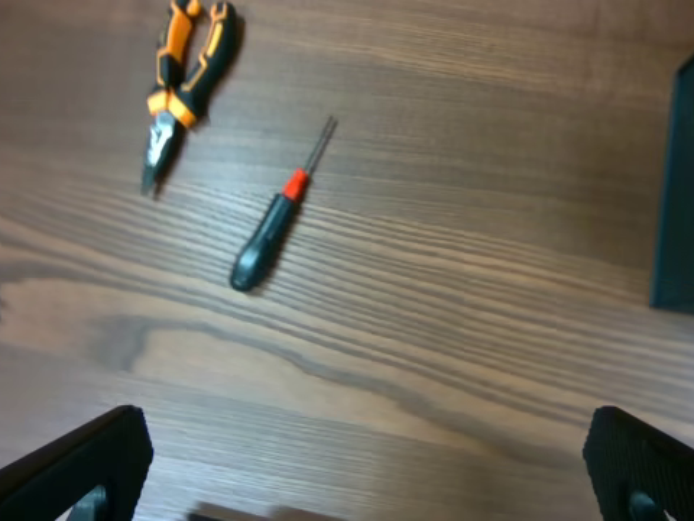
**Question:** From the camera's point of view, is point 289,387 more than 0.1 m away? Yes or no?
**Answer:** yes

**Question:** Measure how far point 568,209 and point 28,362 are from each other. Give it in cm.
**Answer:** roughly 42.2 cm

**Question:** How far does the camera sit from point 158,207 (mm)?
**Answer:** roughly 373 mm

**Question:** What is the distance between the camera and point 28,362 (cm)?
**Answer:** roughly 36.9 cm

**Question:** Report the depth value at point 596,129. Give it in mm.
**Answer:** roughly 336 mm

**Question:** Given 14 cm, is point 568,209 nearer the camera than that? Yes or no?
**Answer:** no

